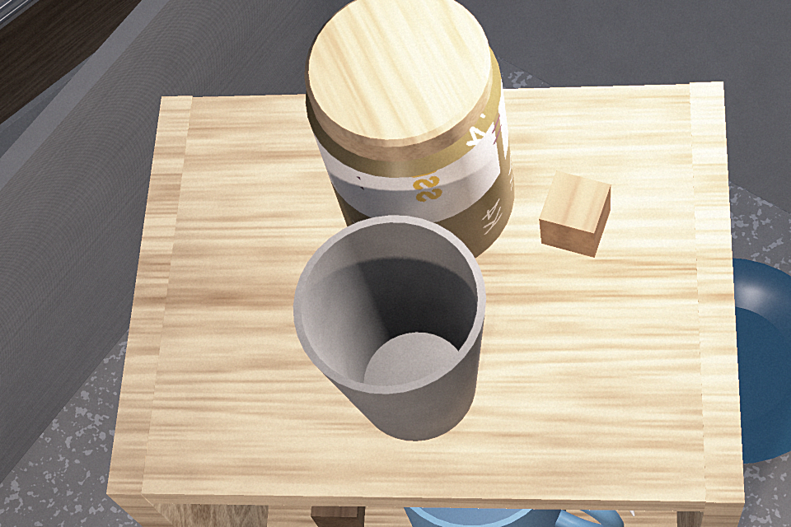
> Along the viewing direction, how far away is the cup at pixel (395, 323) in feet?
2 ft
> How long would a straight line from the spot at pixel (35, 329) to the jar at pixel (412, 117) be in feet?
3 ft
> The spot at pixel (91, 234) closer than 3 ft to the lens? Write 1 for yes and 0 for no.
0
